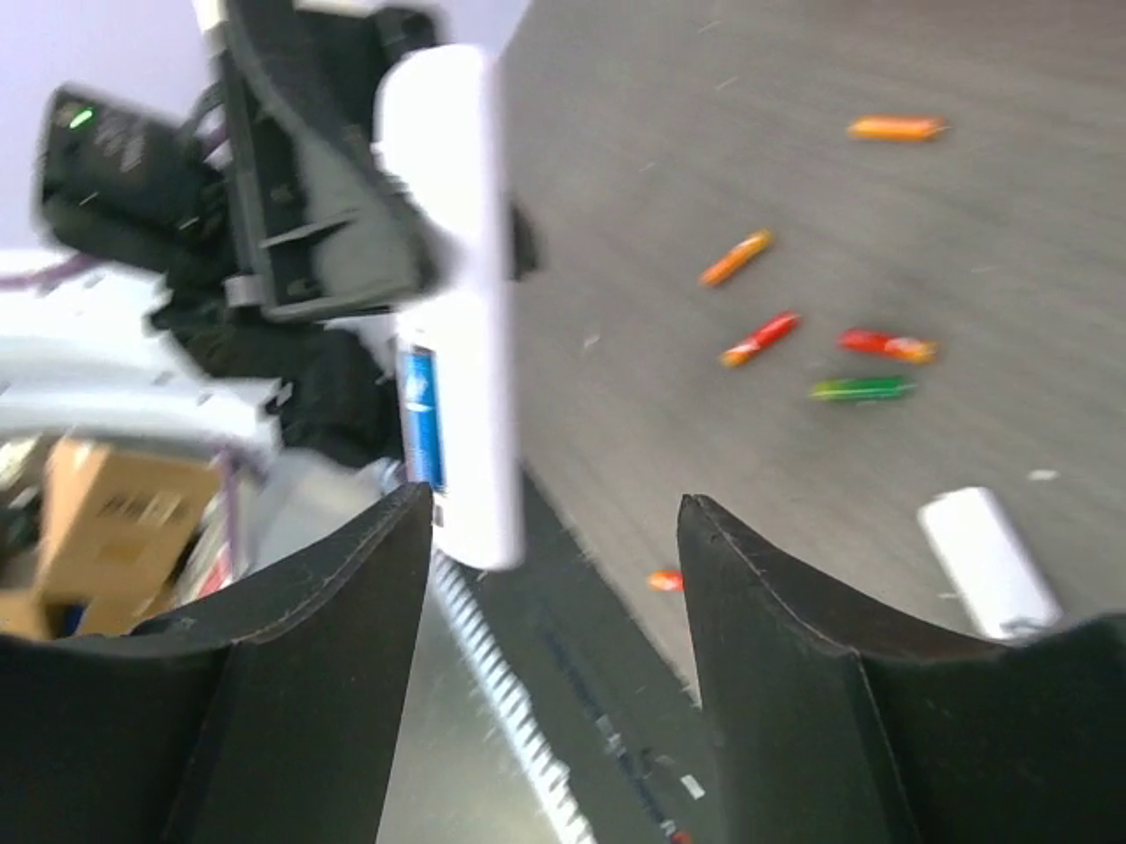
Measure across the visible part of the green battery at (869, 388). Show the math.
Physical size ~ 4.5 cm
Endpoints: (811, 391), (912, 387)
Size in pixels = sqrt((912 - 811)**2 + (391 - 387)**2) = 101 px
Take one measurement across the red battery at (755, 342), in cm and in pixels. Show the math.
Physical size ~ 4.7 cm
Endpoints: (723, 365), (797, 314)
Size in pixels = sqrt((797 - 723)**2 + (365 - 314)**2) = 90 px
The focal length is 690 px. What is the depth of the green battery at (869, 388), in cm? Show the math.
Distance from the camera = focal length * physical size / size in pixels = 690 * 4.5 / 101 = 30.7 cm
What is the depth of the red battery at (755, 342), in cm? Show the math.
Distance from the camera = focal length * physical size / size in pixels = 690 * 4.7 / 90 = 36.0 cm
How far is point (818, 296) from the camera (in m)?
0.362
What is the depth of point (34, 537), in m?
1.219
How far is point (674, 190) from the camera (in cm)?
45.1
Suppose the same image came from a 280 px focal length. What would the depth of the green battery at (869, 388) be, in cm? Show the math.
Distance from the camera = focal length * physical size / size in pixels = 280 * 4.5 / 101 = 12.5 cm
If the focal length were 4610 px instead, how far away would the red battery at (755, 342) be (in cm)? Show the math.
Distance from the camera = focal length * physical size / size in pixels = 4610 * 4.7 / 90 = 240.7 cm
